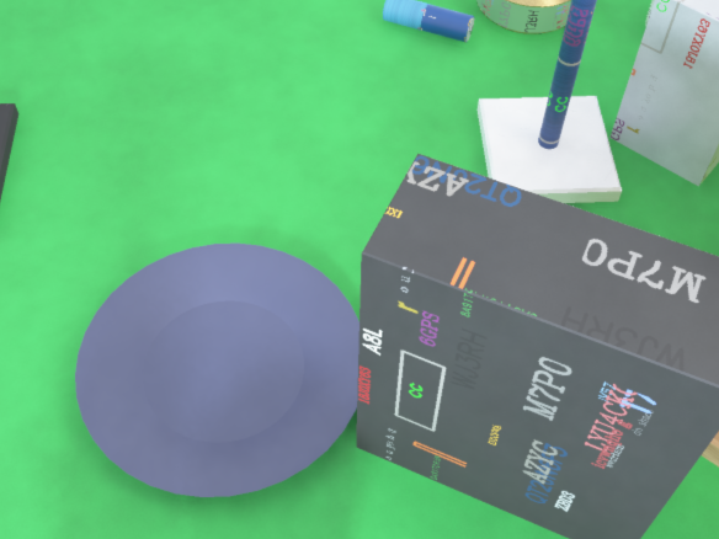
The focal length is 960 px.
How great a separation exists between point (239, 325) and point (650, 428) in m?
0.28

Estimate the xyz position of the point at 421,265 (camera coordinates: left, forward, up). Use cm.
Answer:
(-2.6, 40.2, 0.2)

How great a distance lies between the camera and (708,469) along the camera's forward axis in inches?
22.00

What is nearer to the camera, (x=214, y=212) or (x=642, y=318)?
(x=642, y=318)

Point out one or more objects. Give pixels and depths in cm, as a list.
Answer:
- battery (429, 17): 75.4 cm
- plate (219, 369): 58.7 cm

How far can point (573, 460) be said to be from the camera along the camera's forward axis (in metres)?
0.46

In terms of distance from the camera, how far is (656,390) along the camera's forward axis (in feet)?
1.28

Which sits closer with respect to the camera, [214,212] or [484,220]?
[484,220]

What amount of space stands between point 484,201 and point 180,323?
257 millimetres

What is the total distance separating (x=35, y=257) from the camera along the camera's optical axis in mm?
638

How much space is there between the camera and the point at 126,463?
0.54 metres

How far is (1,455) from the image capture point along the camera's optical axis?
1.827ft

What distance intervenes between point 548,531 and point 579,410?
0.14 metres

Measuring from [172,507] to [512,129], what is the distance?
350 millimetres

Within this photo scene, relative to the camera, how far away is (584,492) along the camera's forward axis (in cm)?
48.4

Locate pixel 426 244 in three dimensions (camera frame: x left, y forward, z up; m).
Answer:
(-0.028, 0.408, 0.011)

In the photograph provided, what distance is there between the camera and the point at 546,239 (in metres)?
0.41

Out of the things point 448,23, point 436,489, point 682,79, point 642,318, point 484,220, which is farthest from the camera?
point 448,23
